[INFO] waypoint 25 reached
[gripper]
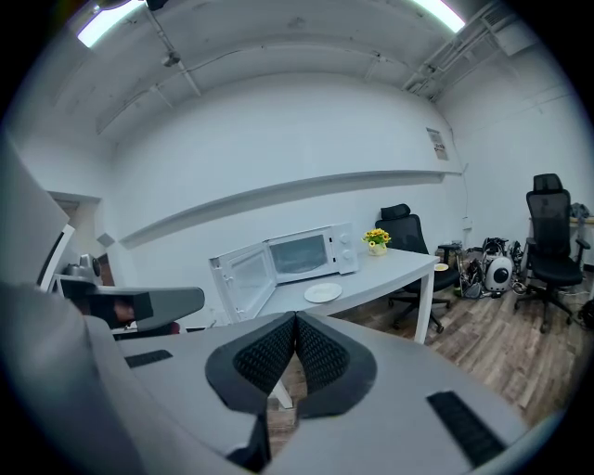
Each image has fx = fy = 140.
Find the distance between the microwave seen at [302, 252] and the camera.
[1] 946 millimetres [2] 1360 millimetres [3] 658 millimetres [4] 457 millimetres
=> 1
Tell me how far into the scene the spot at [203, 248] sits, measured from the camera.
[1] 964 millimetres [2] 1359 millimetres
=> 2
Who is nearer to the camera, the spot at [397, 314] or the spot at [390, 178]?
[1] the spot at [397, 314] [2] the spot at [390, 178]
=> 1
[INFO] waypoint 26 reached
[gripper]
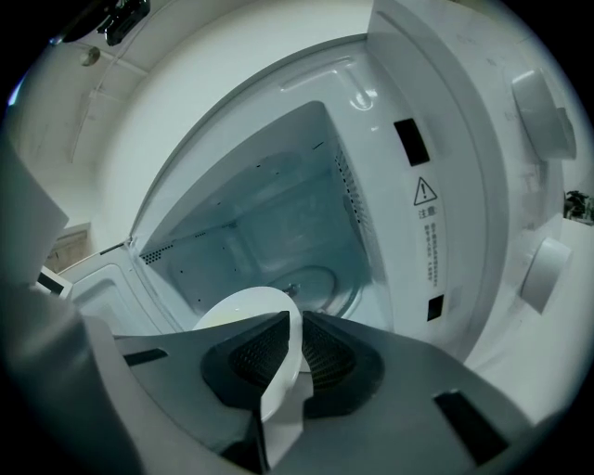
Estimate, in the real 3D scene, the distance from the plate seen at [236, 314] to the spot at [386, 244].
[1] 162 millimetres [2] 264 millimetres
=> 1
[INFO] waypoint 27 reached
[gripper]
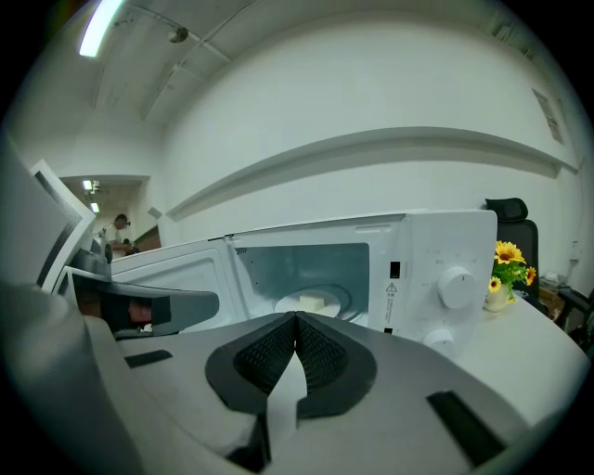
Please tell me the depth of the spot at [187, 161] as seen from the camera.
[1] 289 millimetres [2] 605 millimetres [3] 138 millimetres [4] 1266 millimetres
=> 4
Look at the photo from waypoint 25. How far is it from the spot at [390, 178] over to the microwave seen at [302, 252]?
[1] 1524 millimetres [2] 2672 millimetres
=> 1
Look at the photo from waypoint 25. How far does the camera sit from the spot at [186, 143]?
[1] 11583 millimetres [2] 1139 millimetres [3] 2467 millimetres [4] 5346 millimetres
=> 2
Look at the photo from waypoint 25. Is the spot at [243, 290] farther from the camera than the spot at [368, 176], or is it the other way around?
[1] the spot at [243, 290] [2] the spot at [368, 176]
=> 2
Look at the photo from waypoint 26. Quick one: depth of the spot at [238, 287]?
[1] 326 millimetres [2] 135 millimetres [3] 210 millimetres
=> 1
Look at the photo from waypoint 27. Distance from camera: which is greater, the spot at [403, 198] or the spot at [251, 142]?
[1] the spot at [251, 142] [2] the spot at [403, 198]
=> 1
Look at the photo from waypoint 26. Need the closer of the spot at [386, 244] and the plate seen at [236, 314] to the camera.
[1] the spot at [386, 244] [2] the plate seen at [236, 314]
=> 1
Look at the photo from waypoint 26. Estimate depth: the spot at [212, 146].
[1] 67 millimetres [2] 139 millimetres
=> 1
